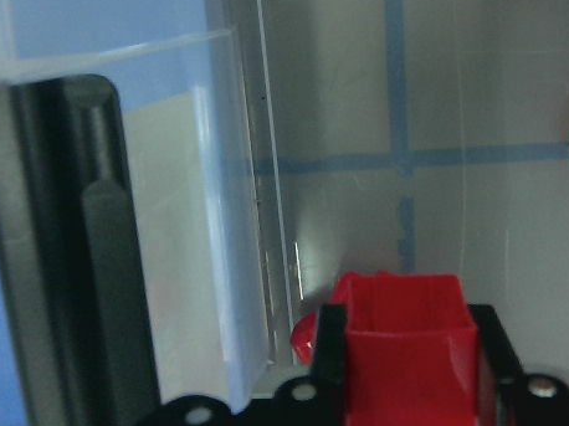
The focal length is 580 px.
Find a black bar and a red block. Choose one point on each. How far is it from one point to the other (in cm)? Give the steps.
Black bar: at (46, 244), depth ~ 14.6 cm
Red block: at (406, 344), depth ~ 13.0 cm
Offset across the image ~ 9.2 cm
Depth offset = 14.6 - 13.0 = 1.6 cm
Distance = sqrt(offset across the image**2 + depth offset**2) = sqrt(9.2**2 + 1.6**2) = 9.3 cm
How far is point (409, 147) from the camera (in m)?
0.31
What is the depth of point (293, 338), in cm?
31.0
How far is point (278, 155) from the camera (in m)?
0.31
